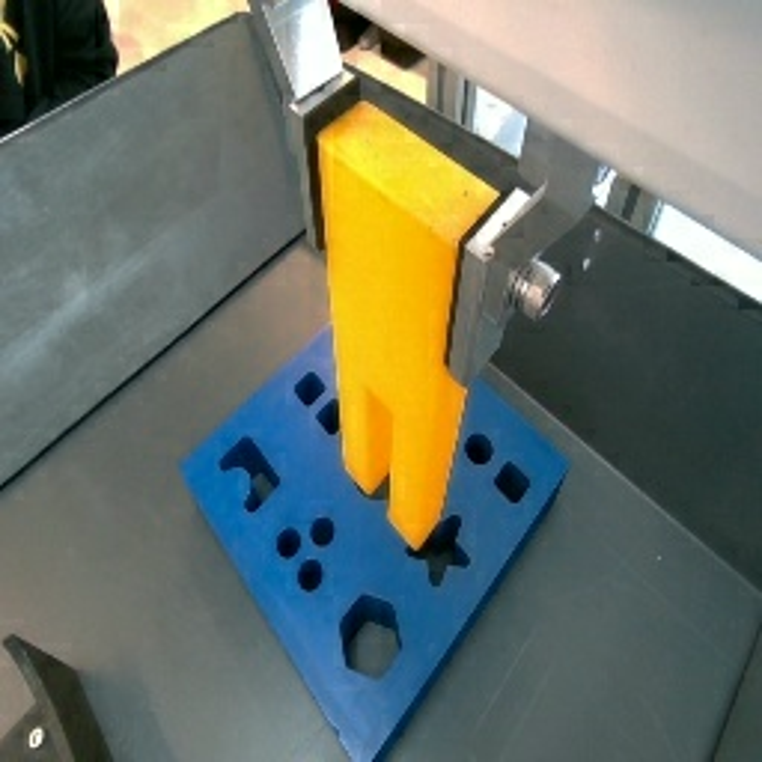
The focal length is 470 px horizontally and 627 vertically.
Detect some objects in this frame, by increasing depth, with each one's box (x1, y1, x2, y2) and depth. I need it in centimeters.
- black bracket: [0, 634, 113, 762], 29.0 cm
- blue board with holes: [182, 330, 566, 759], 35.9 cm

